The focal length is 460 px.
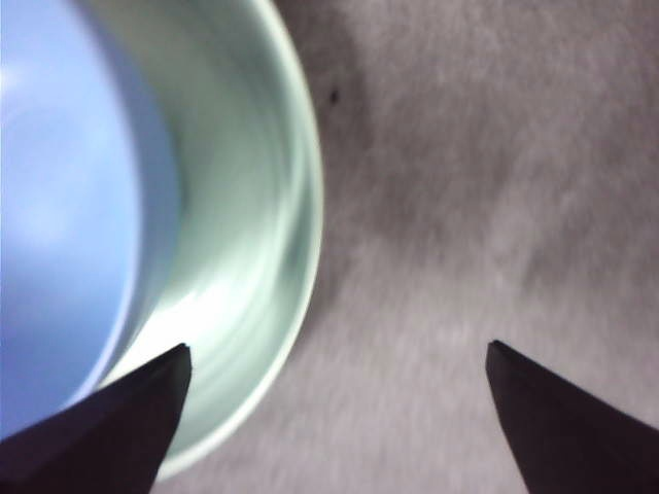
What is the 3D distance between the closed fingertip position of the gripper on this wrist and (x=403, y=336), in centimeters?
4.0

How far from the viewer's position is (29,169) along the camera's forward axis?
164mm

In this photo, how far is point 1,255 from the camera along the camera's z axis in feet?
0.556

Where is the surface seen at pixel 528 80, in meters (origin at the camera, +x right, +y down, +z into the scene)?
(0.057, -0.049, 0.138)

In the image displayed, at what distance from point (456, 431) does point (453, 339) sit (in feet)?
0.109

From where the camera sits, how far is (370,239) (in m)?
0.154

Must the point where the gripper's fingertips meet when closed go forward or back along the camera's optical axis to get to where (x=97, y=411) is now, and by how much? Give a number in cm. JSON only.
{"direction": "back", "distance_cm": 3.6}

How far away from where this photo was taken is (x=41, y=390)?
0.132 meters

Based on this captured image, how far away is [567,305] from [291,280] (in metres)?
0.087

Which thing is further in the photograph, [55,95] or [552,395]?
[55,95]

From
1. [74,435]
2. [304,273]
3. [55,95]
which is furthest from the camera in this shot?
[55,95]

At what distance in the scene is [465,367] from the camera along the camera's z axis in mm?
155

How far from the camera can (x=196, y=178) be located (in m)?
0.161

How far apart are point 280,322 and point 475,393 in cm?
7.0

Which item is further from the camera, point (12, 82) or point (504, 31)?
point (12, 82)

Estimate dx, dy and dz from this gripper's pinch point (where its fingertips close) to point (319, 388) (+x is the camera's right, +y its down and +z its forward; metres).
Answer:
(-0.007, 0.022, 0.043)

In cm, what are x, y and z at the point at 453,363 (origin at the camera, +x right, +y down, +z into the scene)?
(3.9, 4.0, 15.6)

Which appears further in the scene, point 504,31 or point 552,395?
point 504,31

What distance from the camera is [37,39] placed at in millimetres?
154

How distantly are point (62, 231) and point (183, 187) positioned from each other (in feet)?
0.155

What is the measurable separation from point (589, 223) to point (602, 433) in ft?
0.266

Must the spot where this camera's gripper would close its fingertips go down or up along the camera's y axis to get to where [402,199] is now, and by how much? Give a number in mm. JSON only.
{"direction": "up", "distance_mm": 45}

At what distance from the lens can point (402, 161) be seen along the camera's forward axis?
0.148 metres

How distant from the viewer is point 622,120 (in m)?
0.136

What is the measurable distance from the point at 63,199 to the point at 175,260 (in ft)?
0.145

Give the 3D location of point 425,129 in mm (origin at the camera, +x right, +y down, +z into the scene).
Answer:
(27, -36, 145)

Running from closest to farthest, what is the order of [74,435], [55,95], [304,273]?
[74,435]
[304,273]
[55,95]
